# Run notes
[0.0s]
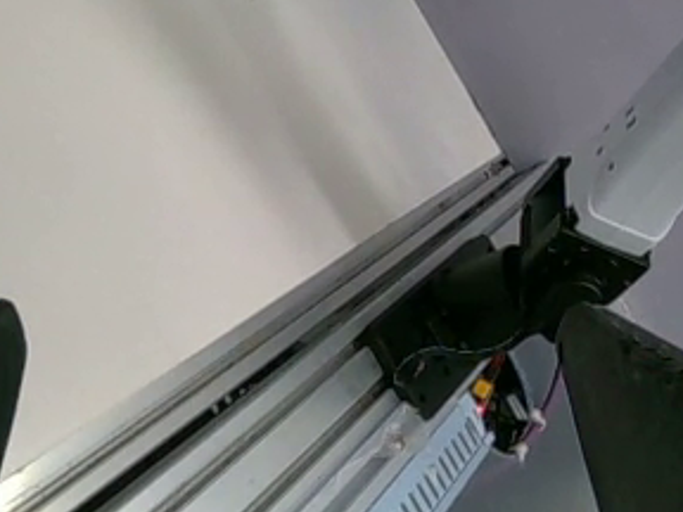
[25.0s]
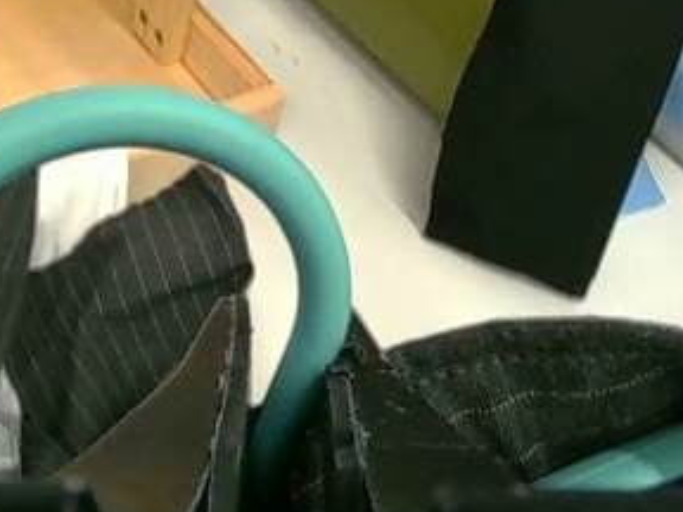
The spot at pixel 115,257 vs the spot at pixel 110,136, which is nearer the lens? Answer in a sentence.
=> Of the spot at pixel 115,257 and the spot at pixel 110,136, the one in front from the camera's view is the spot at pixel 110,136.
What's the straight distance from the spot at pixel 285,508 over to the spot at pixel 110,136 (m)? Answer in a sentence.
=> The direct distance between the spot at pixel 285,508 and the spot at pixel 110,136 works out to 0.058 m.
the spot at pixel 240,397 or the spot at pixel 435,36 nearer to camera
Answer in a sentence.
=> Looking at the spot at pixel 240,397 and the spot at pixel 435,36, what sits nearer the lens is the spot at pixel 240,397.
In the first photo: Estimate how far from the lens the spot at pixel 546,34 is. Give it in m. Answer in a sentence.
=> Seen from the camera, the spot at pixel 546,34 lies at a depth of 0.868 m.
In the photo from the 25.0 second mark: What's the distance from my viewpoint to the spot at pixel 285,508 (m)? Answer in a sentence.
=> The camera sees the spot at pixel 285,508 at a depth of 0.127 m.
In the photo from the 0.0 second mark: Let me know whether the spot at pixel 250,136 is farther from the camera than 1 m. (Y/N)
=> N
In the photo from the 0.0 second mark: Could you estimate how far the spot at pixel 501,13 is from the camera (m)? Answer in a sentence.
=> The distance from the camera to the spot at pixel 501,13 is 0.880 m.
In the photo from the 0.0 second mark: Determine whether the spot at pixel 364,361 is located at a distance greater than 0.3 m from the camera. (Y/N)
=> Y
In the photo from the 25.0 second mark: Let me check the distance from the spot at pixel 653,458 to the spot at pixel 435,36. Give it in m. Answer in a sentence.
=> In the real scene, the spot at pixel 653,458 and the spot at pixel 435,36 are separated by 0.551 m, point to point.
